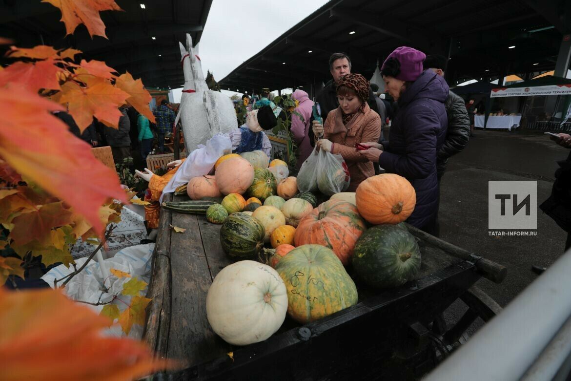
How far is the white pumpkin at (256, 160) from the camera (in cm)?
339.8
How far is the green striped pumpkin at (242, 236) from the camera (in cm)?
162.2
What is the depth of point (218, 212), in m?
2.262
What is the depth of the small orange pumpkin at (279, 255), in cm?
156.9
